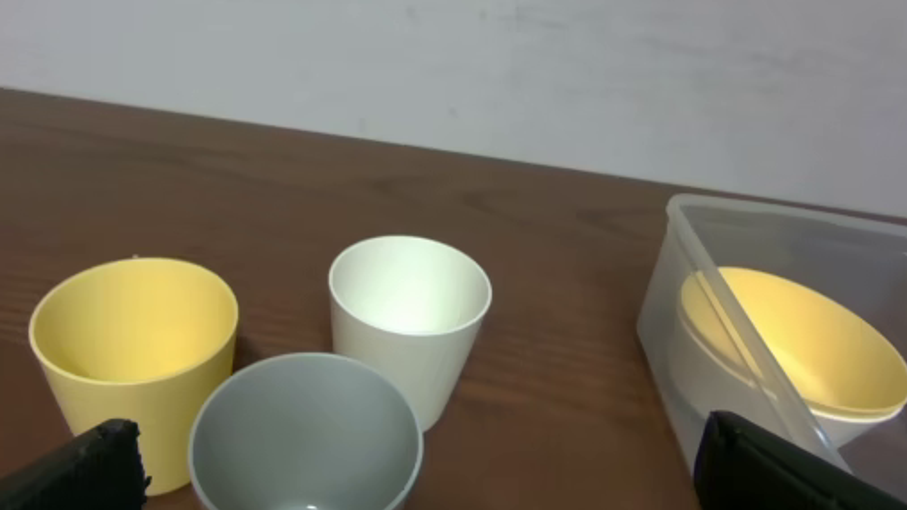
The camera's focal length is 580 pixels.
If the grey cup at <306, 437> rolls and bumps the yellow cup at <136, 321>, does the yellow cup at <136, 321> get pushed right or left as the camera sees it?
left
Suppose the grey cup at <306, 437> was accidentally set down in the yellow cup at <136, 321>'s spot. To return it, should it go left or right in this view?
right
